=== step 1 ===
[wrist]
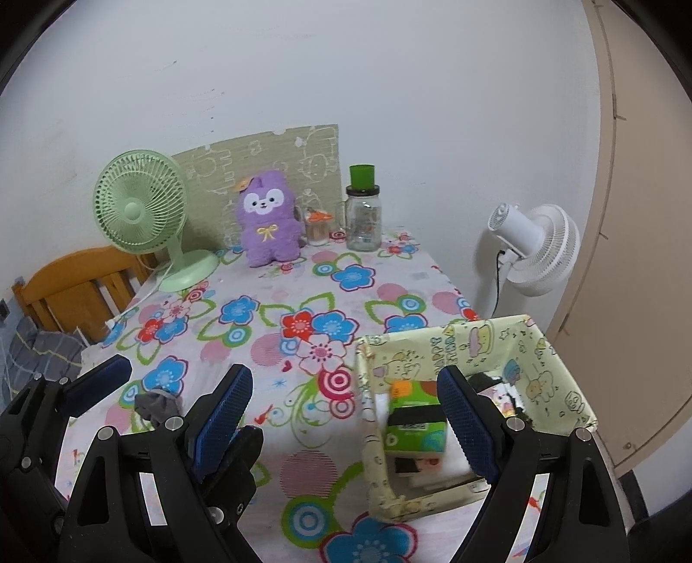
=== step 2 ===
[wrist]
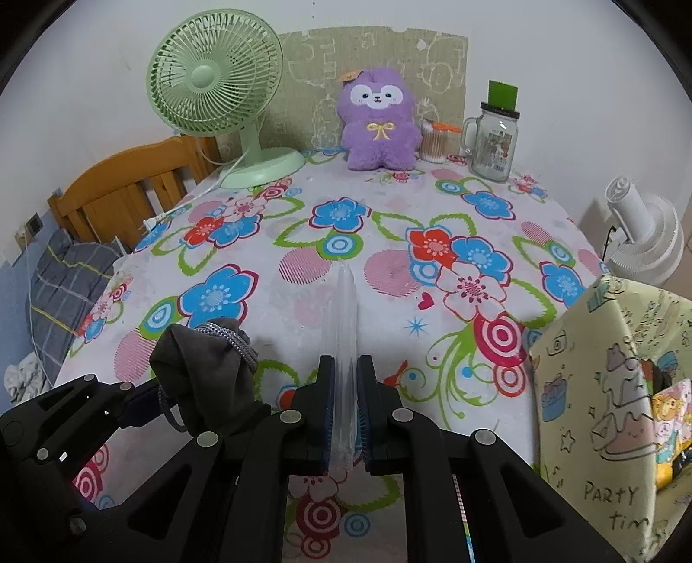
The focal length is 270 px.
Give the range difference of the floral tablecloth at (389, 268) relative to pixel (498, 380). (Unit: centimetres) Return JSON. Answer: {"answer_cm": 8.4}
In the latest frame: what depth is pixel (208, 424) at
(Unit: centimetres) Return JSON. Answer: {"answer_cm": 9.7}
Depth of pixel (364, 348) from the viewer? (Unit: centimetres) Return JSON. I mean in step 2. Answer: {"answer_cm": 19.4}
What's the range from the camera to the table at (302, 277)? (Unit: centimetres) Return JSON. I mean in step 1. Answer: {"answer_cm": 51.4}
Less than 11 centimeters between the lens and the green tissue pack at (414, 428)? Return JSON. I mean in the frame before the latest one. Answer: {"answer": false}
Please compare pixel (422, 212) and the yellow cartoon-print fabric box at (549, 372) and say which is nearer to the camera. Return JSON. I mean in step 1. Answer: {"answer": "yellow cartoon-print fabric box at (549, 372)"}
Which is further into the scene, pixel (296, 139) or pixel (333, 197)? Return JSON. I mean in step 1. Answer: {"answer": "pixel (333, 197)"}
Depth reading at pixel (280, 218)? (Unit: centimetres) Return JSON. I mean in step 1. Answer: {"answer_cm": 53.9}
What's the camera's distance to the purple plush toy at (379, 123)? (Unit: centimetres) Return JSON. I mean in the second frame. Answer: {"answer_cm": 36.5}
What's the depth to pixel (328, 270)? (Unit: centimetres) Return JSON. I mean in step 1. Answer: {"answer_cm": 52.9}
